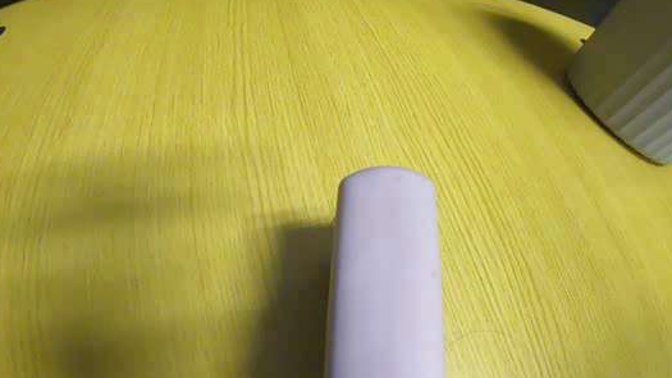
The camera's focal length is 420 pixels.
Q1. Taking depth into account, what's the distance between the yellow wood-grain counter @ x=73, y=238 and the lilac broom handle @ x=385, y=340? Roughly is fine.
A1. 16 cm

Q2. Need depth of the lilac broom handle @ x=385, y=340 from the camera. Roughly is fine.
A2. 11 cm

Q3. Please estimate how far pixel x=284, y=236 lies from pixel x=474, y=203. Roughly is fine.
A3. 11 cm

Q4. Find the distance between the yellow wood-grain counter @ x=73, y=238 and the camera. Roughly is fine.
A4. 17 cm

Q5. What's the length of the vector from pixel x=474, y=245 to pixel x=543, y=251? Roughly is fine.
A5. 5 cm

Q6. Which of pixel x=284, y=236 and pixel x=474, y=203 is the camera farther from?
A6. pixel x=474, y=203

